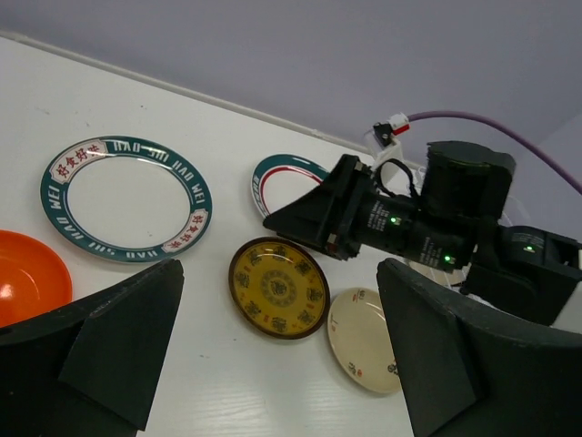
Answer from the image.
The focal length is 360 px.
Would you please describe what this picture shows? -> A black robot arm reaches in from the right among several round dishes, some with decorated rims, with dark gripper fingers visible at the bottom of the view.
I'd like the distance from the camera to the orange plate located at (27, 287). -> Approximately 35.1 centimeters
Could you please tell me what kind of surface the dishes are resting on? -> A white tabletop
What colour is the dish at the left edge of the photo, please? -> Orange
